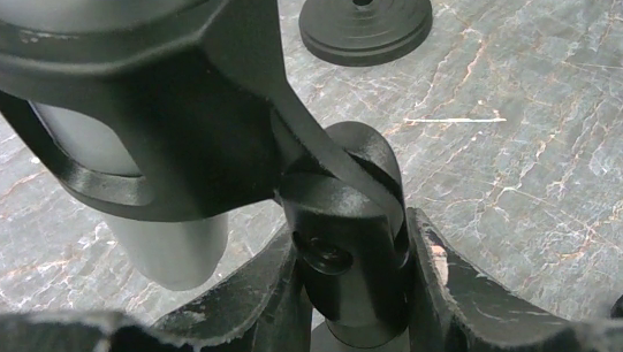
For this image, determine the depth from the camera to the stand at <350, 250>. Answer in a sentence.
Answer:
The estimated depth of the stand at <350, 250> from the camera is 3.9 inches.
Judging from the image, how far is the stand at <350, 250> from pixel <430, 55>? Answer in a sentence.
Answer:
The distance separating the stand at <350, 250> and pixel <430, 55> is roughly 12.3 inches.
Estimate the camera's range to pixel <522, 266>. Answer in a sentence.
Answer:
Pixel <522, 266> lies at roughly 10.4 inches from the camera.
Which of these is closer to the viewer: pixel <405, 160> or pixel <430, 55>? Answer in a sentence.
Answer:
Of pixel <405, 160> and pixel <430, 55>, the camera is closer to pixel <405, 160>.
